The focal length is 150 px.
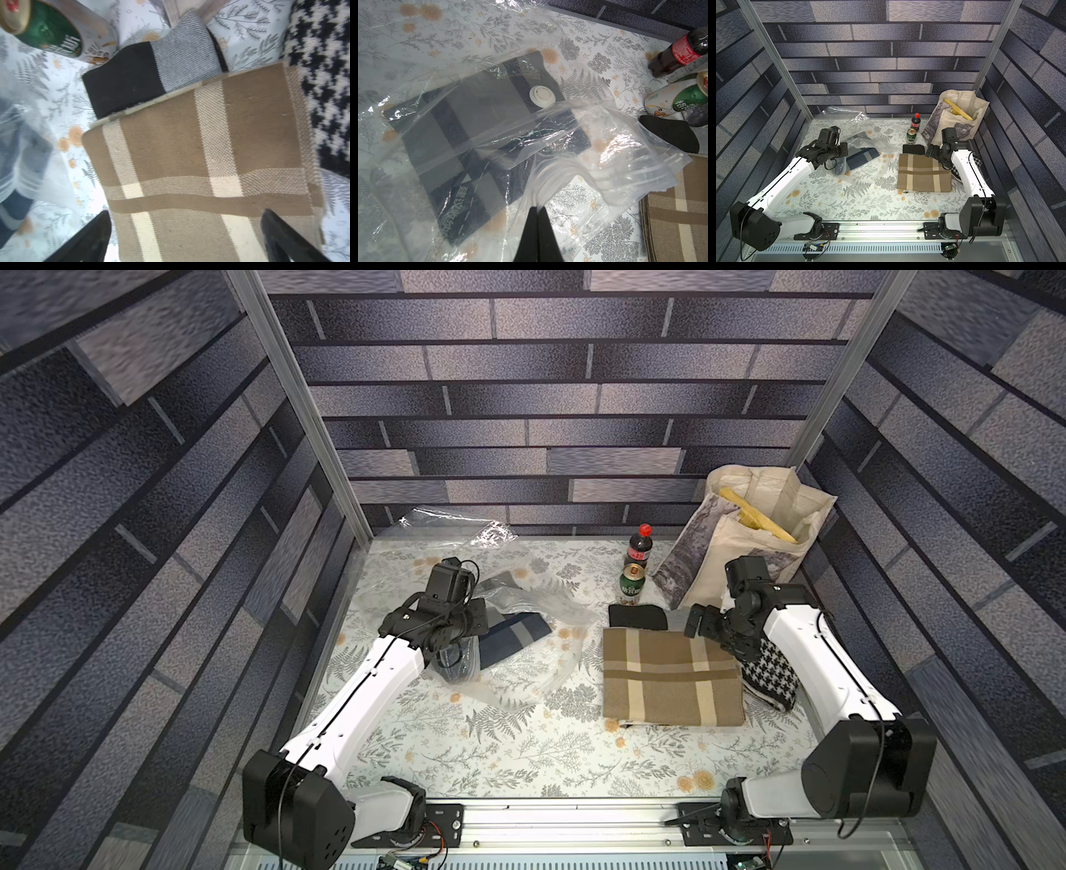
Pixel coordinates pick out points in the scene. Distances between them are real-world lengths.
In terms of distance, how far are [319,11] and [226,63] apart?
98 mm

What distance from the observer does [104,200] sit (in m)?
0.32

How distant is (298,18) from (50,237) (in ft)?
1.98

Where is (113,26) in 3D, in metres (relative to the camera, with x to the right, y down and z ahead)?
(-0.100, -0.158, 0.256)

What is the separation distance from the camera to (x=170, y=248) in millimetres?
222

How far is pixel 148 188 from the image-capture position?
0.23 metres

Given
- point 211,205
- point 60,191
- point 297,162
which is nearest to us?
point 297,162

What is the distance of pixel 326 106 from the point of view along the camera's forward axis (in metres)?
0.14

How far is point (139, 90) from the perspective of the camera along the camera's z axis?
22.1 centimetres

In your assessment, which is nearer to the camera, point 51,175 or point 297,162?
point 297,162

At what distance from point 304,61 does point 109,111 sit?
0.26m

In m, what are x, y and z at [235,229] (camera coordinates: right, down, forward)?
(0.067, 0.101, 0.165)

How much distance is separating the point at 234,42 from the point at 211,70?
6.0cm

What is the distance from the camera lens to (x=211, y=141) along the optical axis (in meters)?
0.16

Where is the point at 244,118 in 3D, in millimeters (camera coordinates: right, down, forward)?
(65, -11, 139)

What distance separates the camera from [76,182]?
0.34 m

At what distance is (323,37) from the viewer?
134 millimetres

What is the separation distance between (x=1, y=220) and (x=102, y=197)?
287mm

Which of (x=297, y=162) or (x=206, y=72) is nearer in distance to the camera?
(x=297, y=162)

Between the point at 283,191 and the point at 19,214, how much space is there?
56.5 cm

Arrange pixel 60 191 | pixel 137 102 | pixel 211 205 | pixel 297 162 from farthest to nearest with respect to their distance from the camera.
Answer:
pixel 60 191
pixel 137 102
pixel 211 205
pixel 297 162

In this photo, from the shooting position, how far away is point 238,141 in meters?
0.14

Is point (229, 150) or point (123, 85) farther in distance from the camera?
point (123, 85)
